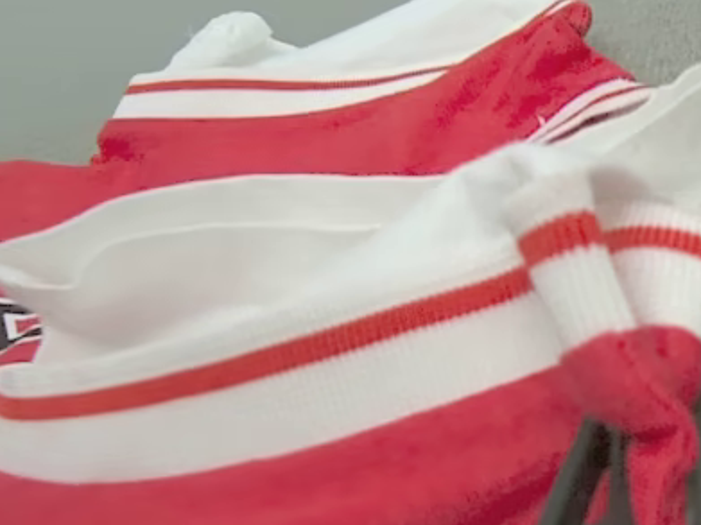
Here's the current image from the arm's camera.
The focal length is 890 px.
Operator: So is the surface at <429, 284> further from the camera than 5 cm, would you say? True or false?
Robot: True.
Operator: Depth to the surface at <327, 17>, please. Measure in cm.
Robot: 67.8 cm.
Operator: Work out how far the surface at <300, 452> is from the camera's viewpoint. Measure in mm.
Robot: 127 mm.
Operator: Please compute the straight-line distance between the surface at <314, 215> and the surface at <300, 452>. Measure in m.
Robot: 0.058 m.
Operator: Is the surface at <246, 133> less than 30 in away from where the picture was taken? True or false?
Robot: True.
